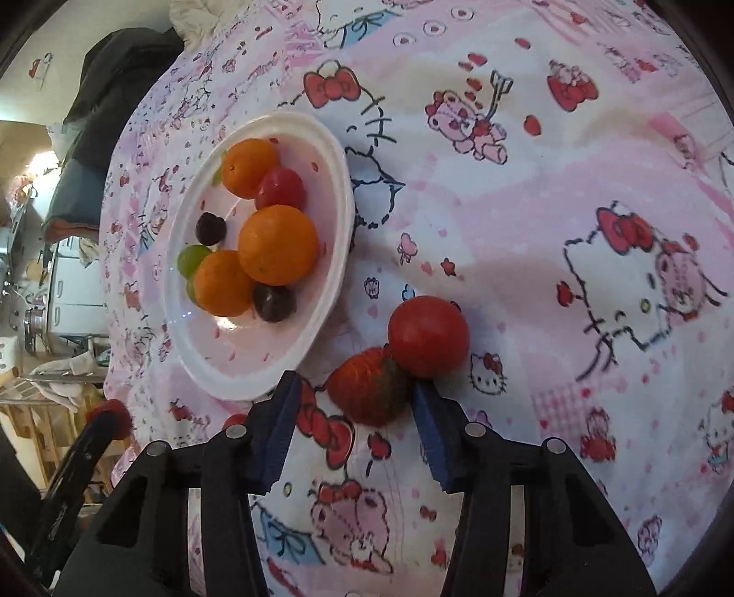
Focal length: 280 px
Q: Estimate the camera's range to point x=496, y=416. Reply in plain English.
A: From where the picture was taken, point x=496, y=416 is about 93 mm away.
Q: How much distance separates the camera from point x=295, y=122? Reply in plain English.
A: The camera is separated from point x=295, y=122 by 148 mm.
Q: distance camera point x=558, y=293
Reply in plain English.
A: Measured from the camera, point x=558, y=293 is 78 mm away.
Q: which is deeper point x=386, y=149 or point x=115, y=248
Reply in plain English.
A: Looking at point x=386, y=149 and point x=115, y=248, the one further back is point x=115, y=248.
